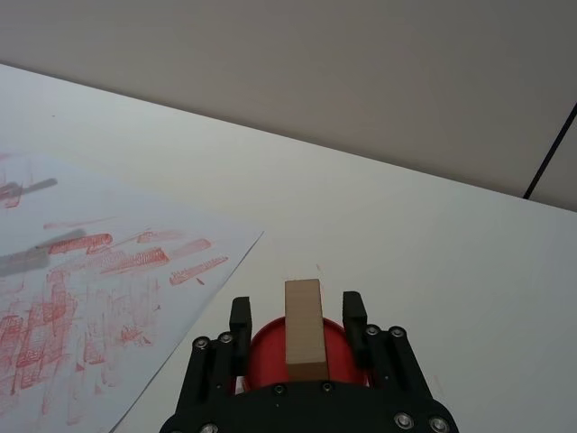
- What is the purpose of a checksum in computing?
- A checksum is a value computed from data that helps to detect whether the data has been altered or corrupted.
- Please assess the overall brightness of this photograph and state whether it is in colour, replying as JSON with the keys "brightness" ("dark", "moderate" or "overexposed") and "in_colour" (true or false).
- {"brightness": "moderate", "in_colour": true}
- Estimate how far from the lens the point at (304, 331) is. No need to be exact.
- Close to 15 centimetres.
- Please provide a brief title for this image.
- Robot Gripper Beside Red-Marked Paper
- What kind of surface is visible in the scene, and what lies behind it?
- The scene shows a plain white surface with a plain greyish wall or panel behind it.
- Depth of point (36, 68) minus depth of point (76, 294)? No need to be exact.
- Around 30 centimetres deeper.
